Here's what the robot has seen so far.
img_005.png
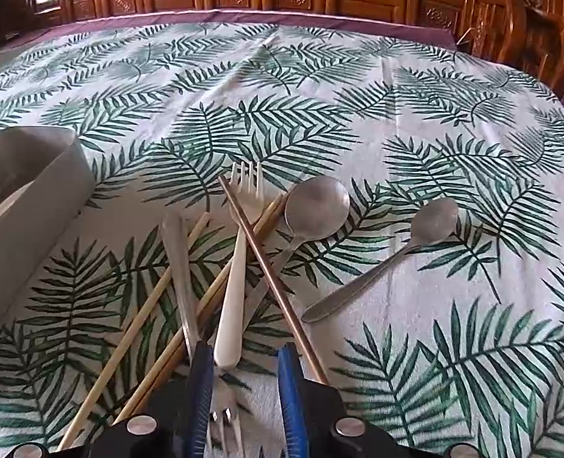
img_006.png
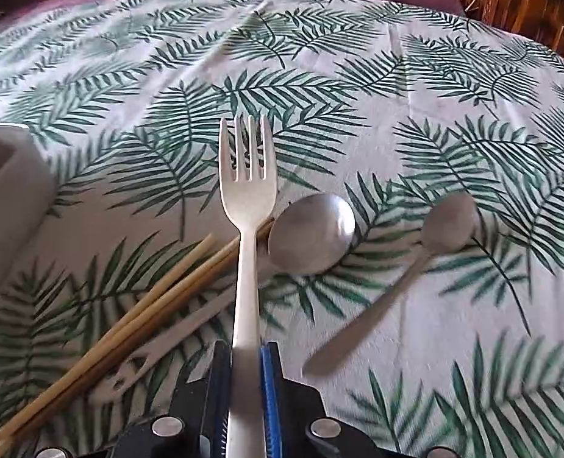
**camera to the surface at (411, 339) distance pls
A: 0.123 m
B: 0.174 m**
B

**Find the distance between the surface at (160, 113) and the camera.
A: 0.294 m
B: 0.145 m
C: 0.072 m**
A

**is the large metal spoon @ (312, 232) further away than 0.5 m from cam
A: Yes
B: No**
B

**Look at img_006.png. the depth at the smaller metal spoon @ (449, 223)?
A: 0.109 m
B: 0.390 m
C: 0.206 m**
C

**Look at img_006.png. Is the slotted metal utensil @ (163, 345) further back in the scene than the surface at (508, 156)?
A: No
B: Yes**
A

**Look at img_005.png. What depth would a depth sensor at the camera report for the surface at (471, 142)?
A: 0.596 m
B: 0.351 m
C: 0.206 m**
B

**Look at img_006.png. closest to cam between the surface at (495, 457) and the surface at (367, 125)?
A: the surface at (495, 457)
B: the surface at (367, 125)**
A

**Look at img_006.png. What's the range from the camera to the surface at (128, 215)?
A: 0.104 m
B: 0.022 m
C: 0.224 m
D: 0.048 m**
C

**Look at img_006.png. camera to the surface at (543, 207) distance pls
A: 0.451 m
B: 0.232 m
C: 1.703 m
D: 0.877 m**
B

